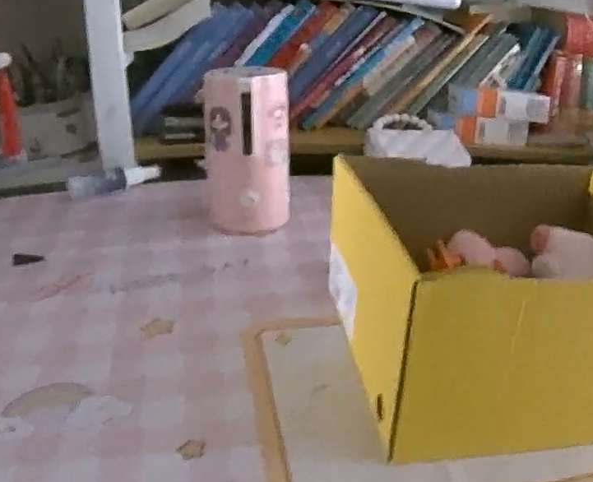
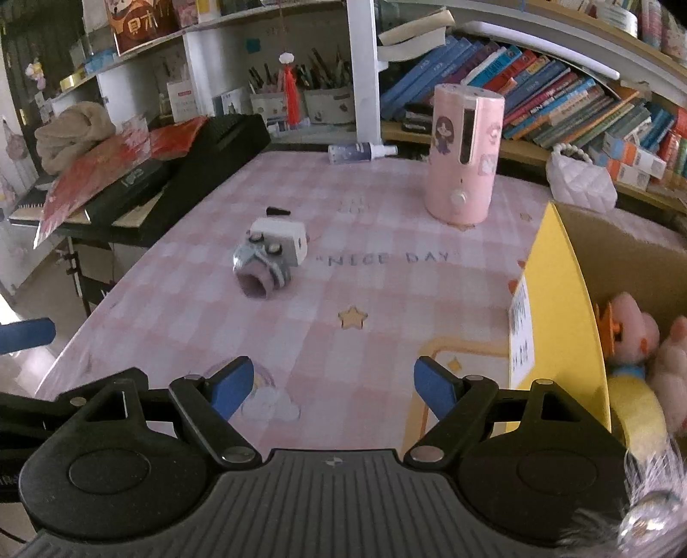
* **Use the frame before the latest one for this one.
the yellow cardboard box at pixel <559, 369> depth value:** 322 mm.
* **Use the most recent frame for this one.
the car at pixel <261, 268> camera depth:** 292 mm.
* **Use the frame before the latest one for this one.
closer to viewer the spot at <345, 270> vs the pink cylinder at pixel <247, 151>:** The spot at <345, 270>.
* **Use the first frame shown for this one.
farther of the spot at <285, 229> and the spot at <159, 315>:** The spot at <285, 229>.
